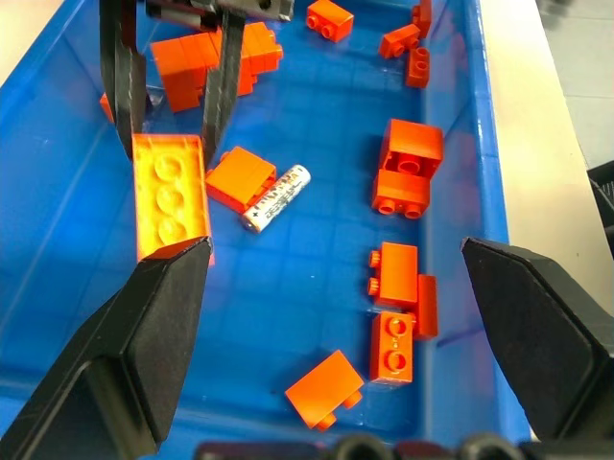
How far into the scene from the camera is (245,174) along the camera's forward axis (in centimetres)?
20.1

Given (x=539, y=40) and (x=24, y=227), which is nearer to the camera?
(x=24, y=227)

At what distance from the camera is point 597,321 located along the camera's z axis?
0.204 feet

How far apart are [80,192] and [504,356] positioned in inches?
8.56

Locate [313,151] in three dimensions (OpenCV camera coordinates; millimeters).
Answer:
(3, -49, 233)

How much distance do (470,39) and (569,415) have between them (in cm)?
20.5

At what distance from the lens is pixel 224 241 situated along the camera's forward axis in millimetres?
200

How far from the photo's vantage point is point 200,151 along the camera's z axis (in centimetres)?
17.6

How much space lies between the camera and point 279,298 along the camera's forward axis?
190 mm

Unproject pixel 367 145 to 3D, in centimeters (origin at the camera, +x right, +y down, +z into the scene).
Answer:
(3.7, -5.4, 23.8)

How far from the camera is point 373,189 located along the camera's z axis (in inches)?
8.61

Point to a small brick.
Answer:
[240, 176]

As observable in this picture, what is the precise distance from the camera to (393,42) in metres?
0.268

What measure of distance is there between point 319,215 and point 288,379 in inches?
3.46

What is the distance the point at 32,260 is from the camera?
0.186 metres

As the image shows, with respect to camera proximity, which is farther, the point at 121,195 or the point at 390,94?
the point at 390,94

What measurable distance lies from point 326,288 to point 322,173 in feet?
0.233

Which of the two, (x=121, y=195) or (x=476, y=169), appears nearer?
(x=476, y=169)
